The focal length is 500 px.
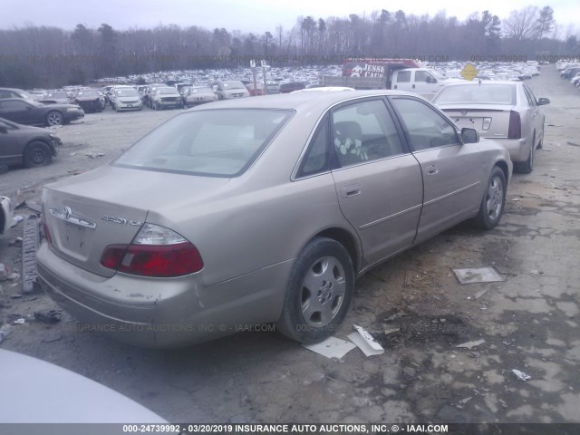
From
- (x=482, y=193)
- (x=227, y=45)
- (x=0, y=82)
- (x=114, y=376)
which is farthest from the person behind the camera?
(x=227, y=45)

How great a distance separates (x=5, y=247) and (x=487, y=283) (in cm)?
521

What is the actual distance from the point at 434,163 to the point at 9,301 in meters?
3.90

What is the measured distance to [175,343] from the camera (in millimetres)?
2744

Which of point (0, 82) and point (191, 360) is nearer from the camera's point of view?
point (191, 360)

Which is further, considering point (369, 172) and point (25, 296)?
point (25, 296)

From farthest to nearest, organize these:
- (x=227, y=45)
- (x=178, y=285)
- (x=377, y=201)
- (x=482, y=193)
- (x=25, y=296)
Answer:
1. (x=227, y=45)
2. (x=482, y=193)
3. (x=25, y=296)
4. (x=377, y=201)
5. (x=178, y=285)

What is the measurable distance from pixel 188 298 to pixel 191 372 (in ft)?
2.72

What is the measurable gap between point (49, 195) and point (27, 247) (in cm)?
238

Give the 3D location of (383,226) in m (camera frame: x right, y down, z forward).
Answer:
(0.73, 0.07, 3.87)

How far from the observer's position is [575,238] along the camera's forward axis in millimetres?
5379

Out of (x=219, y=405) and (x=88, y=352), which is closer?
(x=219, y=405)

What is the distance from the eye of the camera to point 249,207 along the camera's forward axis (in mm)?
2854

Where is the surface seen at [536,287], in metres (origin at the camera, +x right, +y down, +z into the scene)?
(2.09, 0.60, 4.24)

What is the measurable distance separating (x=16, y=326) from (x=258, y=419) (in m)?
2.26

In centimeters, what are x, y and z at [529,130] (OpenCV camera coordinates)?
(398, -145, 830)

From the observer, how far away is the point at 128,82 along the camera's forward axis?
5156cm

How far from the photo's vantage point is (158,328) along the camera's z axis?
262cm

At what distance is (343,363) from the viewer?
3.23 meters

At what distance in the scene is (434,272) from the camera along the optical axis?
15.2 ft

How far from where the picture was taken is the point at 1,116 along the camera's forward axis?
16.3 m

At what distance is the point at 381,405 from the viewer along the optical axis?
2.83 meters

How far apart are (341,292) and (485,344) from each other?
3.39 feet
